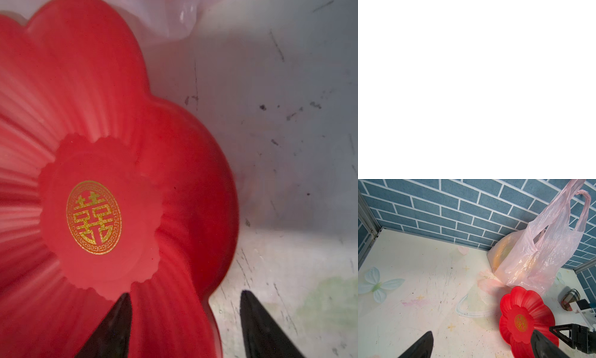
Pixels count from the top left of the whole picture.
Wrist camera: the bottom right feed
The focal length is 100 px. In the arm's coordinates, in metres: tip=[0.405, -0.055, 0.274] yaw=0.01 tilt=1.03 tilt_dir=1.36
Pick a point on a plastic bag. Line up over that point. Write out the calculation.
Plastic bag: pixel (543, 248)
Spot straight below the gripper: (452, 337)
Gap right in the picture ≈ 0.282 m
Gap up in the picture ≈ 0.264 m
Picture right, in the arm's axes = (cos(yaw), sin(yaw)) = (cos(0.01), sin(0.01)) = (1.000, 0.010)
Picture up, in the arm's axes = (-sin(yaw), cos(yaw)) = (-0.010, 1.000)
Move = gap right × picture right + gap up × picture up = 0.282 × (1.000, 0.010) + 0.264 × (-0.010, 1.000) = (0.279, 0.267) m
Target = tip + move = (0.405, -0.055) + (0.279, 0.267) = (0.684, 0.212) m
Distance to move = √(0.279² + 0.267²) = 0.386 m
Already lined up (within 0.02 m)? 0.386 ≥ 0.02, so no
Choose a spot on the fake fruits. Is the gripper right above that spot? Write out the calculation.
Fake fruits: pixel (502, 251)
Spot straight below the gripper: (452, 337)
Gap right in the picture ≈ 0.161 m
Gap up in the picture ≈ 0.296 m
Picture right, in the arm's axes = (cos(yaw), sin(yaw)) = (cos(0.01), sin(0.01)) = (1.000, 0.010)
Picture up, in the arm's axes = (-sin(yaw), cos(yaw)) = (-0.010, 1.000)
Move = gap right × picture right + gap up × picture up = 0.161 × (1.000, 0.010) + 0.296 × (-0.010, 1.000) = (0.158, 0.298) m
Target = tip + move = (0.405, -0.055) + (0.158, 0.298) = (0.563, 0.243) m
Distance to move = √(0.158² + 0.298²) = 0.337 m
Lined up (within 0.02 m)? 0.337 ≥ 0.02, so no
